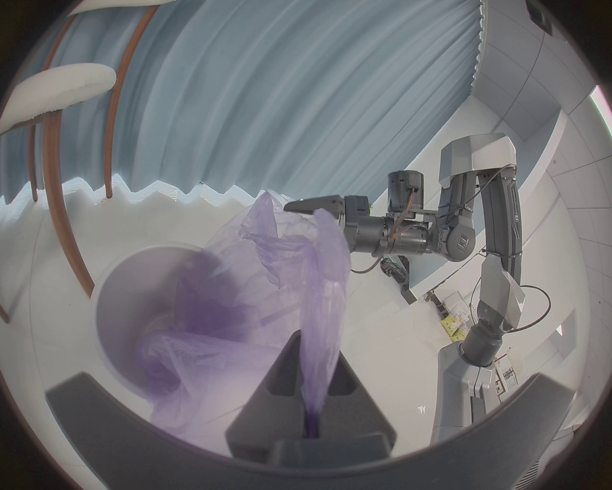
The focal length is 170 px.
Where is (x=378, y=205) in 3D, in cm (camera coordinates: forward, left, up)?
(245.1, -115.1, 64.3)

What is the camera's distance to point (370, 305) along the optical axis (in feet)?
3.095

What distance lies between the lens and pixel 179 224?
51.4 cm

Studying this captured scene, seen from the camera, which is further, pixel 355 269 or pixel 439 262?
pixel 439 262

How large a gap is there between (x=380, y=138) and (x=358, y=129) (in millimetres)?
365

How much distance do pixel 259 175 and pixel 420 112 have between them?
1674 millimetres

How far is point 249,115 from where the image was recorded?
52.2 centimetres

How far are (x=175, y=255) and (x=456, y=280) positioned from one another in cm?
285.1

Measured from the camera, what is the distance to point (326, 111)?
739mm

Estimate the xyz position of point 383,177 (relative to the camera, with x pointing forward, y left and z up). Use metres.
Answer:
(1.888, -0.986, 0.867)

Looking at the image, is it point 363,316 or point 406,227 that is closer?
point 406,227

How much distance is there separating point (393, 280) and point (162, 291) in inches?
68.00

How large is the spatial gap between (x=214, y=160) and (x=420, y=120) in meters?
1.947

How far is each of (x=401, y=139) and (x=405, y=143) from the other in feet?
0.567

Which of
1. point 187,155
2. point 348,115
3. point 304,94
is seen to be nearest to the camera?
point 187,155

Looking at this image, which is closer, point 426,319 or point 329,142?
point 329,142

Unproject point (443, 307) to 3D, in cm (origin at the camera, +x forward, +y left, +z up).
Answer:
(188.3, -200.9, -89.0)

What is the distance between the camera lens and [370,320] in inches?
32.73

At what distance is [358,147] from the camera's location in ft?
3.676

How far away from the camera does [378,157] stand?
4.667 ft

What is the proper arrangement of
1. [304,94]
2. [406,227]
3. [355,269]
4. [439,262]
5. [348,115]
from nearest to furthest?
1. [406,227]
2. [304,94]
3. [348,115]
4. [355,269]
5. [439,262]

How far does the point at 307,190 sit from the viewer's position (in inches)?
47.87

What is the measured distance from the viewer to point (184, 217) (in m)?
0.545
